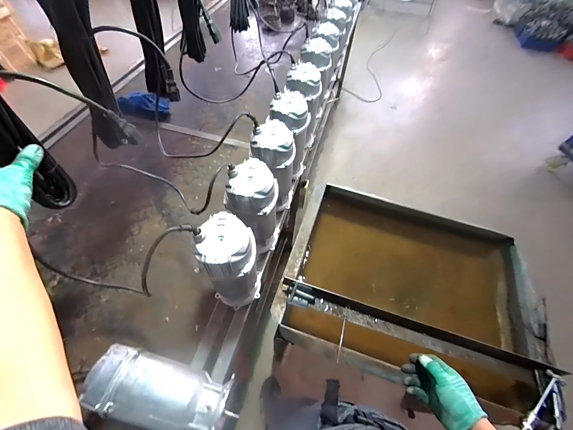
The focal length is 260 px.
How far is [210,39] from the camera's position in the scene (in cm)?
151.6

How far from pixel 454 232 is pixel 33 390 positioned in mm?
1143

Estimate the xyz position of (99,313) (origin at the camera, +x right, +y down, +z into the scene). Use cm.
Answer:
(-52.8, 28.0, 72.5)

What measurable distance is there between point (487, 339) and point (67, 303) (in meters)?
1.343

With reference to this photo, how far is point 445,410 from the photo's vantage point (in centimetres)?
46.4

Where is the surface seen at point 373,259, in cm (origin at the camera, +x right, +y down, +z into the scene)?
(34.9, 18.0, 103.0)

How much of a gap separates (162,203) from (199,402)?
0.654m

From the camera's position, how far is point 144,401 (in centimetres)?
51.5

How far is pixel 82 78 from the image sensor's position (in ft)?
1.576

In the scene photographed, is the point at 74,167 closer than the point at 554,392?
No

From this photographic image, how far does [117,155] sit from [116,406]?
897 millimetres

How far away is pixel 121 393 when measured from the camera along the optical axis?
1.700 ft

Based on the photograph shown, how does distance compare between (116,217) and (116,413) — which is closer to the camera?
(116,413)

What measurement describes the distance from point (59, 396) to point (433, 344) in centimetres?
78.3

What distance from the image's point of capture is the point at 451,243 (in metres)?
0.975

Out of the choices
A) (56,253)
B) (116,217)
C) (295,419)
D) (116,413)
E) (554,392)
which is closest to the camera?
(116,413)

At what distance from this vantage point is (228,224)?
546 millimetres

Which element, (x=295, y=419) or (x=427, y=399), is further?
(x=295, y=419)

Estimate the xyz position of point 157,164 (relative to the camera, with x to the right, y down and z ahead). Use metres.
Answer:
(-0.575, -0.227, 1.137)

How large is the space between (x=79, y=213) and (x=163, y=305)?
0.487 metres

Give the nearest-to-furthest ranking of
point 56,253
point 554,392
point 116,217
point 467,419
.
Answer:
point 467,419, point 554,392, point 56,253, point 116,217

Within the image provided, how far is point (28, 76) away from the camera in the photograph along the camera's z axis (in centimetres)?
33.4

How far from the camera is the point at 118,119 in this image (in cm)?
41.1
